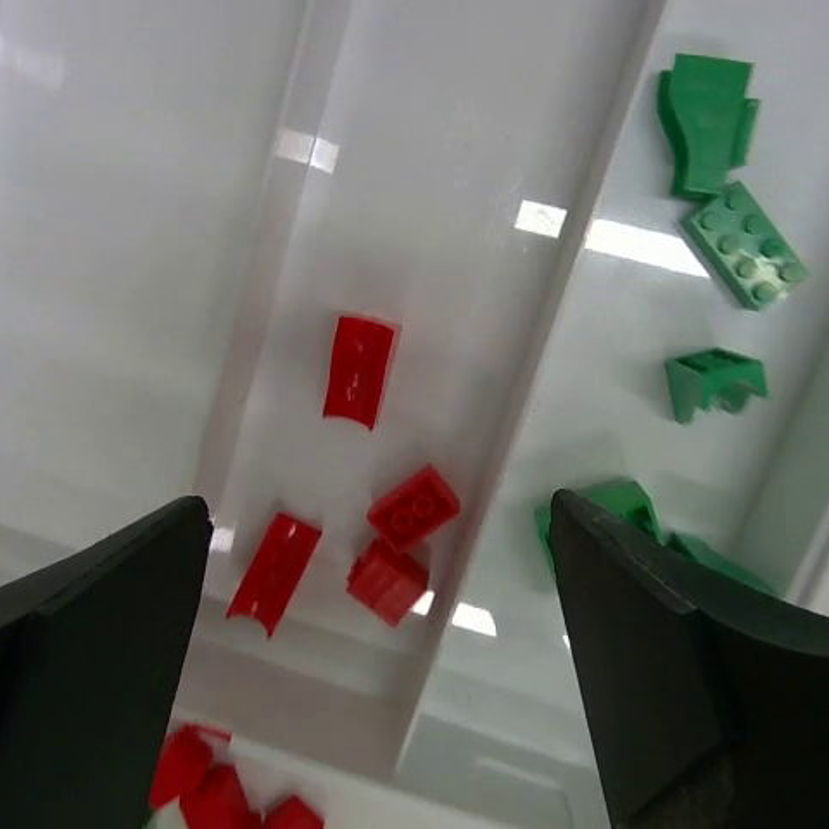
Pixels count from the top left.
In a Ken Burns effect going from the green lego located at (707, 116) to the red lego located at (263, 596), does the view drift right or left?
A) right
B) left
B
Suppose the green lego located at (707, 116) is dragged straight away from the red lego located at (263, 596). Which way does it move in the camera's view, left or right?
A) right
B) left
A
